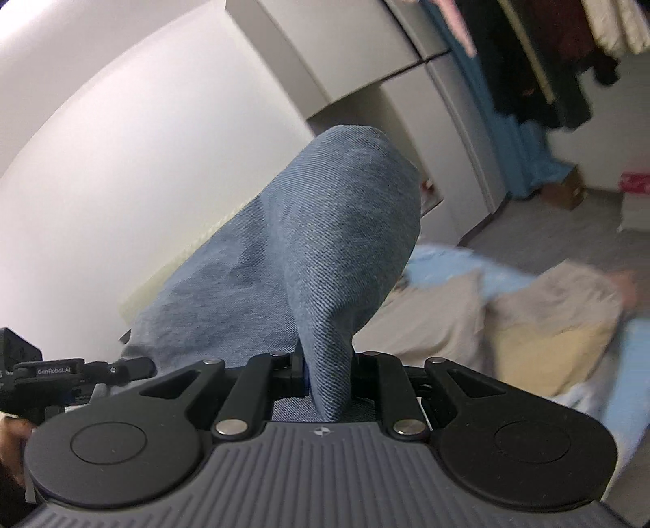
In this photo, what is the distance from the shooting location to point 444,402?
0.067 m

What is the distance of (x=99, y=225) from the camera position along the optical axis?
4.989 ft

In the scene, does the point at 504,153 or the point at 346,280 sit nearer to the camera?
the point at 346,280

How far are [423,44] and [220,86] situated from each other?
1.215 m

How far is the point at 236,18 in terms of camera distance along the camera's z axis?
4.246ft

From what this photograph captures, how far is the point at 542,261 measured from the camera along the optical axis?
47.45 inches

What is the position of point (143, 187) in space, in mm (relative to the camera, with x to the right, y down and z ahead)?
(-1085, -457, 1553)

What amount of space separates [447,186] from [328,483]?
1811 mm

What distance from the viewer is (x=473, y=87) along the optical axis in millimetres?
1422

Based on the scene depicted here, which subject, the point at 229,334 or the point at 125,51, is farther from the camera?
the point at 125,51

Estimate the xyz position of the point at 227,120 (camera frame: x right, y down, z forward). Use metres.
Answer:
(-0.570, -0.845, 1.590)

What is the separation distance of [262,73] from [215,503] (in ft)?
6.415

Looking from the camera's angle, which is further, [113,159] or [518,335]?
[113,159]

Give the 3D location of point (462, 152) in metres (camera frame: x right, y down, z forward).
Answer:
(0.839, -0.669, 1.604)

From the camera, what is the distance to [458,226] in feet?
5.567

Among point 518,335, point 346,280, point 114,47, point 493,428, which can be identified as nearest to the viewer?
point 493,428

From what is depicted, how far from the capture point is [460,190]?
1.656 meters

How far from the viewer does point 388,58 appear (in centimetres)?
134.3

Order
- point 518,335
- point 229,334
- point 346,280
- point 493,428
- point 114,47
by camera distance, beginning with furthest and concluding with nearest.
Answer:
point 114,47 → point 518,335 → point 229,334 → point 346,280 → point 493,428

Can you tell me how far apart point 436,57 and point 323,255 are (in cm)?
187.3

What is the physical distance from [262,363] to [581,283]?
735 millimetres

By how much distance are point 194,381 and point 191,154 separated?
1821 mm

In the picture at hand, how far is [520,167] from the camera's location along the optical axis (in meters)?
1.523
